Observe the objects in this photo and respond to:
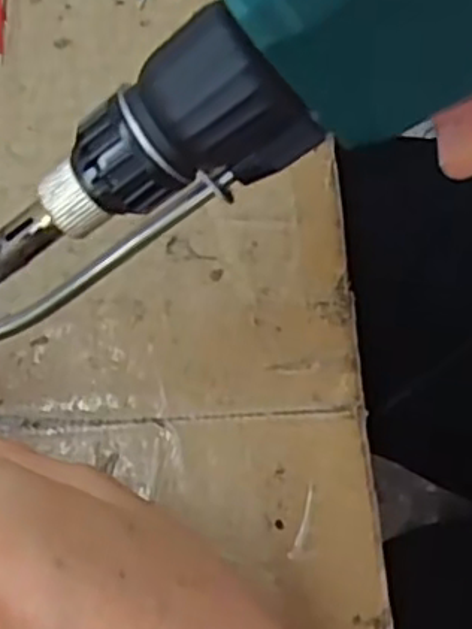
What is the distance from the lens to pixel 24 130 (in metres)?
0.225

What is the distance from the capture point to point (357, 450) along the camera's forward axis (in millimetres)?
200

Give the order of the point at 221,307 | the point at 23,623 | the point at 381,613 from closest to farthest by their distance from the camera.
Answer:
the point at 23,623
the point at 381,613
the point at 221,307

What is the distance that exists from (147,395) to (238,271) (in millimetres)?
38

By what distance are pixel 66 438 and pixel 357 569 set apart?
7.1 centimetres

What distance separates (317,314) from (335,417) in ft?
0.083

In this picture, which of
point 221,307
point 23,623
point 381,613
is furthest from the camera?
point 221,307

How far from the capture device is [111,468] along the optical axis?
0.196m

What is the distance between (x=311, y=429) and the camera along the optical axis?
20.1cm

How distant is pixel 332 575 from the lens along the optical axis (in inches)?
7.45

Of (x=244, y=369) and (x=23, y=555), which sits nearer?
(x=23, y=555)

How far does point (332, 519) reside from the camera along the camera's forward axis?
194 millimetres

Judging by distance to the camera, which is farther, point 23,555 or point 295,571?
point 295,571

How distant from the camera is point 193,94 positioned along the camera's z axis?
134mm

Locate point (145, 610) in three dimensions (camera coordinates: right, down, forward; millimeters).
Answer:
(-13, 42, 123)

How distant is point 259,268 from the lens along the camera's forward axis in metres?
0.213

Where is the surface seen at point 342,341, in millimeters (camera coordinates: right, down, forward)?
(25, 6, 208)

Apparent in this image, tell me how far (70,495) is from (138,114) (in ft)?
0.199

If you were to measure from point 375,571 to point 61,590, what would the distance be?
0.308ft

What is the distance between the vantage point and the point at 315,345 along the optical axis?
0.679 ft

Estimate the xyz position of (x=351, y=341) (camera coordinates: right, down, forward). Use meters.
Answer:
(0.027, 0.006, 0.209)

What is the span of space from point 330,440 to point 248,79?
9.5 cm

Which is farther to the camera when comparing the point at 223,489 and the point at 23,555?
the point at 223,489
